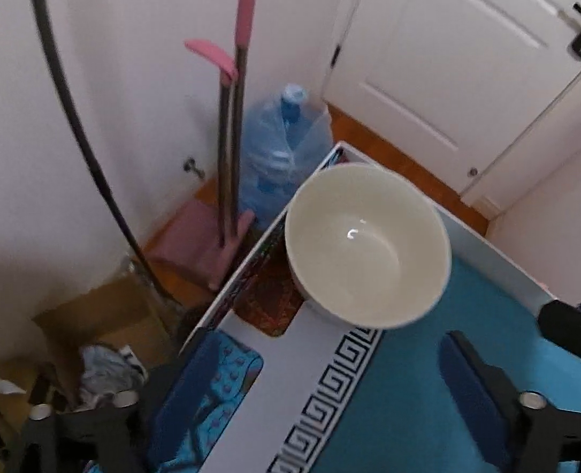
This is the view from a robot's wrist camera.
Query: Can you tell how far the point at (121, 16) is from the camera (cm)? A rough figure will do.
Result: From where the picture was taken, the point at (121, 16) is about 40 centimetres away.
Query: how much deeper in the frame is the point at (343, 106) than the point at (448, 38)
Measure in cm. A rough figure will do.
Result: From the viewpoint, the point at (343, 106) is farther than the point at (448, 38) by approximately 45 centimetres.
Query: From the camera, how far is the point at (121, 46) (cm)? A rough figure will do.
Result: The camera is separated from the point at (121, 46) by 45 centimetres.
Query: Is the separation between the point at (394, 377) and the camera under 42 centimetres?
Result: Yes.
